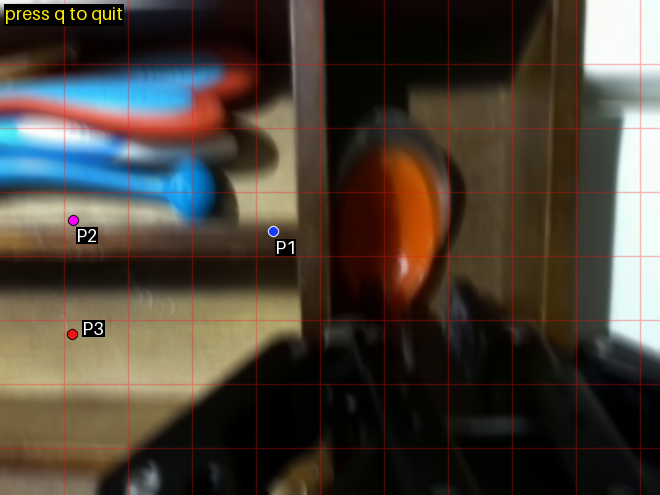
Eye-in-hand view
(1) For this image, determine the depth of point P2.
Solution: Its depth is about 191 millimetres.
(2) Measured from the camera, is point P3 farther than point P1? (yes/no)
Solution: Yes
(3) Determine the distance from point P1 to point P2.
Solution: Approximately 93 millimetres.
